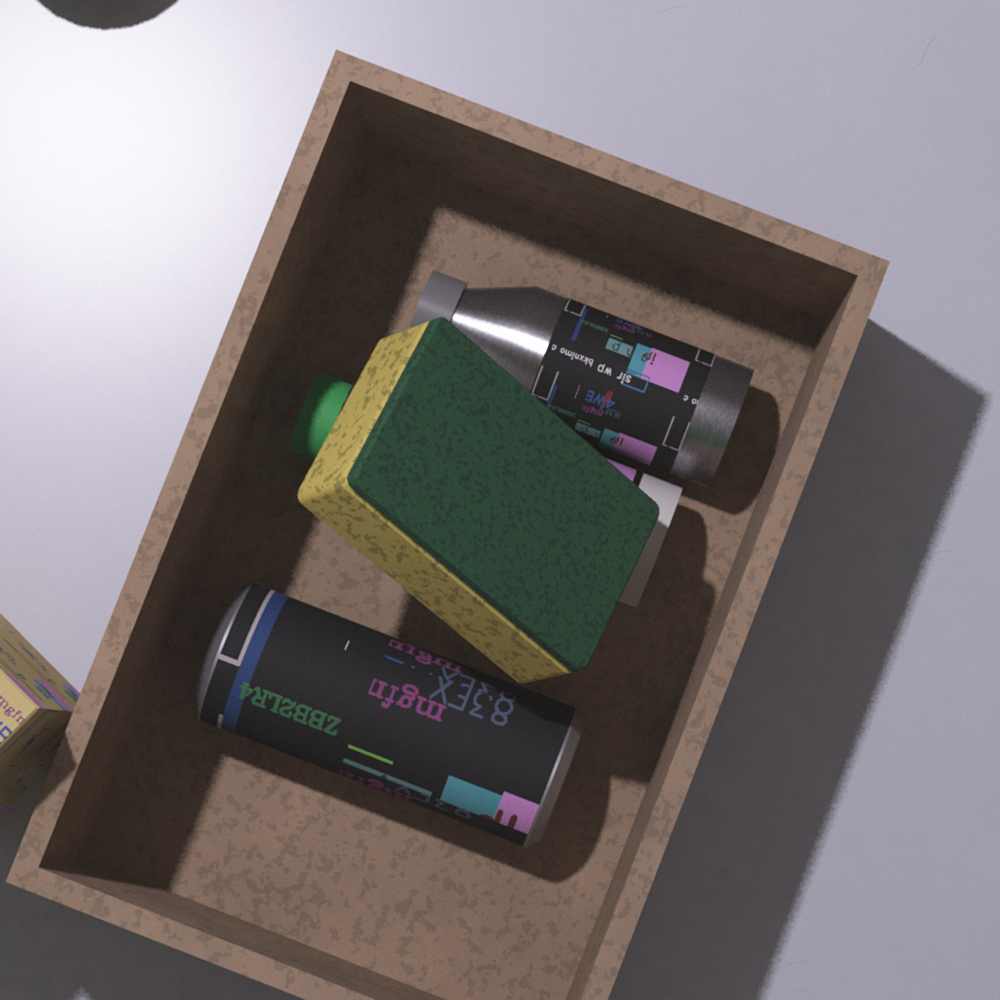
distance camera the sponge at <480, 502>
No need to be exact. Don't use digits. One thousand one hundred twenty-six millimetres
Roughly how far is the sponge at <480, 502> from the can at <387, 713> in the actual scene? No need to be exact. Don't use digits. One hundred three millimetres
For this image, is the bottle at <602, 372> less than 2000 millimetres away from the camera? Yes
At what distance from the camera does the can at <387, 713> appear? No need to be exact. Don't use digits. One thousand one hundred eighty-nine millimetres
What distance is there between point <635, 856> and the bottle at <602, 372>? No need to be exact. Don't use digits. One hundred eighty-four millimetres
